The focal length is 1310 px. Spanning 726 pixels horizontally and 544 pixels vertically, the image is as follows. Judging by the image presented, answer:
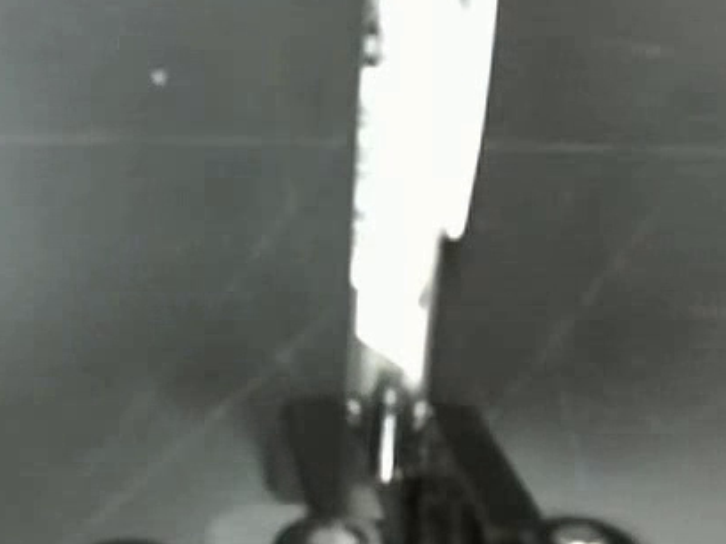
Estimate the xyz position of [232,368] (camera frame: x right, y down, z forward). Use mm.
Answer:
(-18, 13, 177)

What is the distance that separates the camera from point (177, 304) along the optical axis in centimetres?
17.5

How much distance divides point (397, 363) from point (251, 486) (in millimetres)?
30

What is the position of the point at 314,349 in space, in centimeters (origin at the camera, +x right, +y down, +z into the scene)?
(-0.7, 1.1, 17.8)

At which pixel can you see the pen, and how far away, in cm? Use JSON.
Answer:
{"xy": [413, 68], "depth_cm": 15.5}

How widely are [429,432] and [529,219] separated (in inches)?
1.33

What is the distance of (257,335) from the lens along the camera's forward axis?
176 mm

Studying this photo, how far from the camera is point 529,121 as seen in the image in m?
0.176

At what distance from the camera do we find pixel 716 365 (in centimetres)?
18.4

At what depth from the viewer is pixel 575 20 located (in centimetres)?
17.5

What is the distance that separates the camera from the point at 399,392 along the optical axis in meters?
0.166

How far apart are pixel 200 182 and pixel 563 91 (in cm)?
4.8

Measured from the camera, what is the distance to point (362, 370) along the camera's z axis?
6.54 inches

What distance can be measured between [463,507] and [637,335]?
0.048 meters

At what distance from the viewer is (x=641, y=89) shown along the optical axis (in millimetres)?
177
